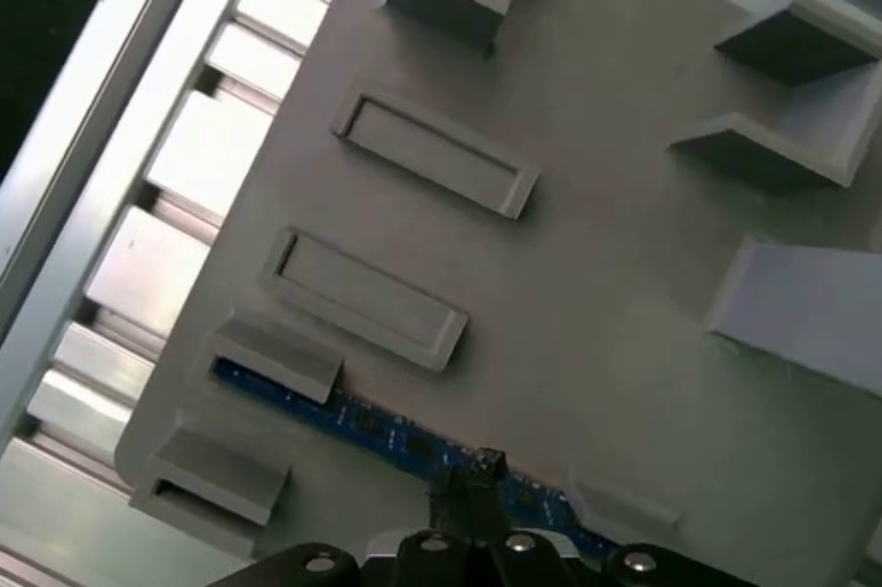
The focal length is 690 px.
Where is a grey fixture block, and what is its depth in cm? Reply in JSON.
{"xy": [378, 121], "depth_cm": 19.1}
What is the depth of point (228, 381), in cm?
17.4
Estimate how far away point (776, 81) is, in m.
0.202
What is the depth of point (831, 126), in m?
0.175
